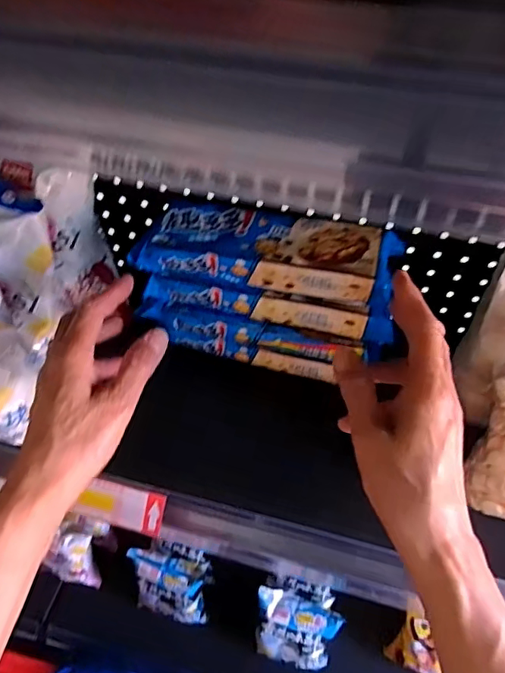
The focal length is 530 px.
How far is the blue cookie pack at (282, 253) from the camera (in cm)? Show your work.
Opposite edges: (135, 243), (392, 293)
Physical size ≈ 23.4 cm
Size in pixels = √((392 - 135)² + (293 - 243)²) = 262 px
Distance from the camera = focal length · physical size / size in pixels = 530 · 23.4 / 262 = 47.3 cm
